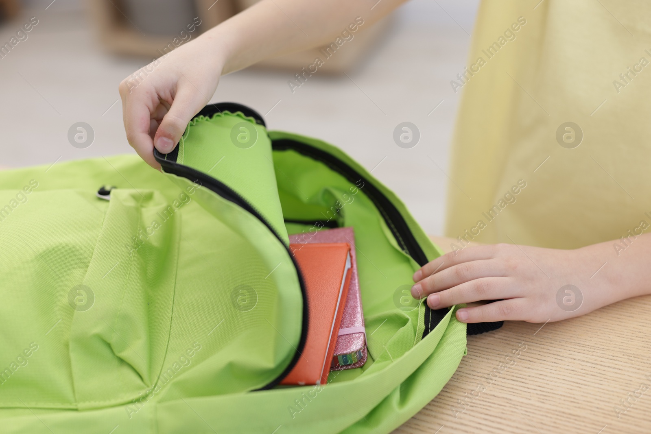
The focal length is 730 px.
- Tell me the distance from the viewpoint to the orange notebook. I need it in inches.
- 21.9 inches
